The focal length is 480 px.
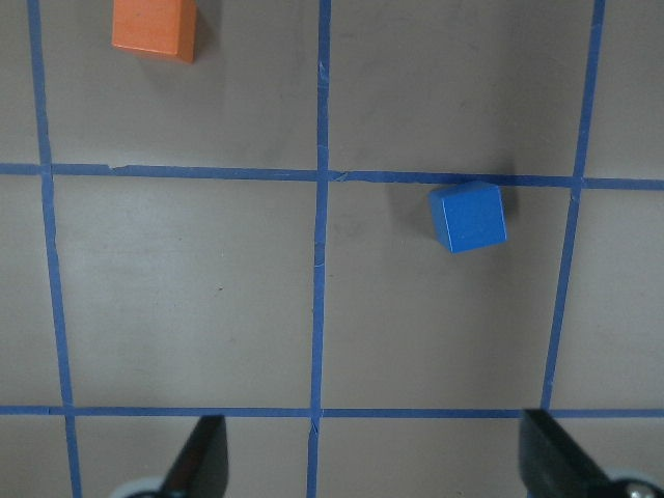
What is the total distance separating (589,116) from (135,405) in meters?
0.511

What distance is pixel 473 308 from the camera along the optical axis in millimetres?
470

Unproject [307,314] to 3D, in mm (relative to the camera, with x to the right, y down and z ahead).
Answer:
(-26, 64, 465)

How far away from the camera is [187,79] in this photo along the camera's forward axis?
1.357 feet

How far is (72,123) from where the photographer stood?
418 millimetres

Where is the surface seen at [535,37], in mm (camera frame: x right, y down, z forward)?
(175, -183, 417)

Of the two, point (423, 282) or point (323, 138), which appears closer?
point (323, 138)

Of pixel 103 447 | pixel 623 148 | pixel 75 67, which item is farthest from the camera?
pixel 103 447

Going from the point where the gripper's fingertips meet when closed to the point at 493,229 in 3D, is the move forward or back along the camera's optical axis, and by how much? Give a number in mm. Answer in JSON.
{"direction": "forward", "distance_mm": 241}

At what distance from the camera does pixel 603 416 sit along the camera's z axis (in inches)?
19.80

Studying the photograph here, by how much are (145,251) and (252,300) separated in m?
0.108

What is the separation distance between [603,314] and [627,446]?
0.515ft

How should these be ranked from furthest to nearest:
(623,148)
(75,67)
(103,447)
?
(103,447)
(623,148)
(75,67)

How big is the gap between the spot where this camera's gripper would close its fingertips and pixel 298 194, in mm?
302

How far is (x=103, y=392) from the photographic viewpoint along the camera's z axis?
47.5 centimetres

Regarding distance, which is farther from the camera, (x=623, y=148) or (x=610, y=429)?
(x=610, y=429)

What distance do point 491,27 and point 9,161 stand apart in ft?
1.429

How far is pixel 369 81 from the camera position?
0.420 m

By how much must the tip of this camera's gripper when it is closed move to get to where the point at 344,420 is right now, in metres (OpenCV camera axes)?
(-0.001, 0.117, 0.332)

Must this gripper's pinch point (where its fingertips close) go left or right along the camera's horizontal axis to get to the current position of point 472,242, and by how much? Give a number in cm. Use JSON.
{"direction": "right", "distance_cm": 10.4}

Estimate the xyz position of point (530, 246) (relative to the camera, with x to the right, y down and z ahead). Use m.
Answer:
(0.187, -0.003, 0.459)

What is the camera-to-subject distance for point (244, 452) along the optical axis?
49.6 centimetres

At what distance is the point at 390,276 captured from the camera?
1.508ft

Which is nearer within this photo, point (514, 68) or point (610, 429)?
point (514, 68)

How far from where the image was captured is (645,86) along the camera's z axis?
0.430 meters

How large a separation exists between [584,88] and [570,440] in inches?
15.54

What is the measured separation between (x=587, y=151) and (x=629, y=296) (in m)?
0.151
